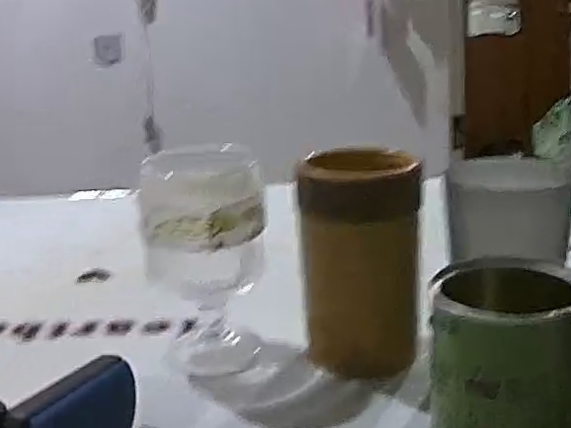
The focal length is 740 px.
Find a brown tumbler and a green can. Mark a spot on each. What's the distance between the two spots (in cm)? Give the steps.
Brown tumbler: at (360, 200), depth ≈ 37.9 cm
Green can: at (508, 321), depth ≈ 29.4 cm
Gap across the image ≈ 7.8 cm
Depth gap = 37.9 - 29.4 = 8.5 cm
Total distance = √(gap across the image² + depth gap²) = √(7.8² + 8.5²) = 11.5 cm
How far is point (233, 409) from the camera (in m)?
0.371
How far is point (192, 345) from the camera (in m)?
0.438
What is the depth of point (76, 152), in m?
1.355
